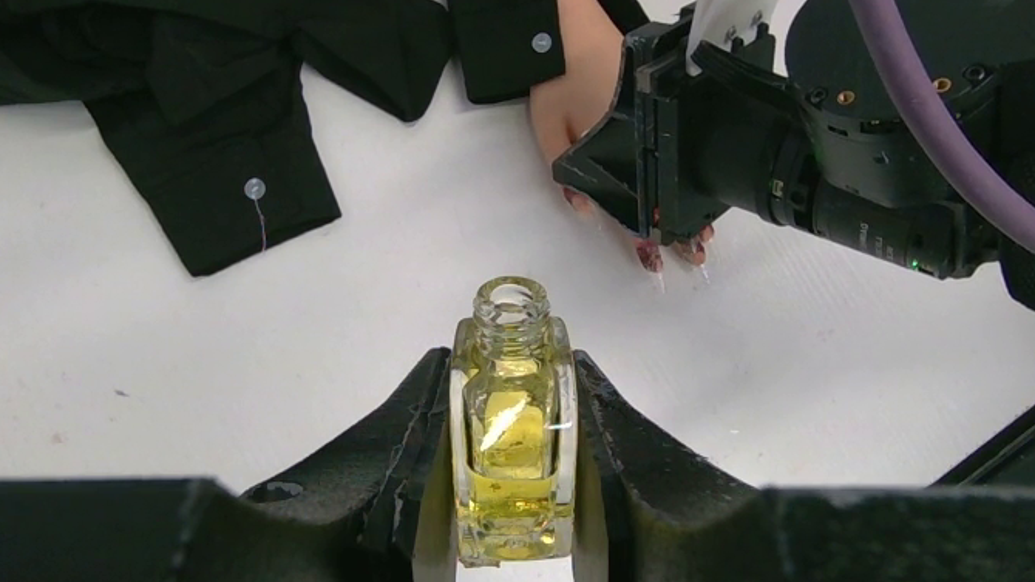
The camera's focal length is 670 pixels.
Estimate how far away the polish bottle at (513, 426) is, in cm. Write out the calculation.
Physical size ≈ 5.1 cm
Opposite edges: (513, 277), (513, 561)
Size in the image = 561 - 277 = 284 px
Distance = focal length × physical size / size in the image = 670 × 5.1 / 284 = 12.0 cm
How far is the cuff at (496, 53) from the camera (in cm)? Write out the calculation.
Physical size ≈ 6.1 cm
Opposite edges: (461, 61), (559, 40)
Size in the image = √((559 - 461)² + (61 - 40)²) = 100 px
Distance = focal length × physical size / size in the image = 670 × 6.1 / 100 = 40.9 cm
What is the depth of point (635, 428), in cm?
9.7
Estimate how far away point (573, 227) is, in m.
0.41
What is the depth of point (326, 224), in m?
0.39
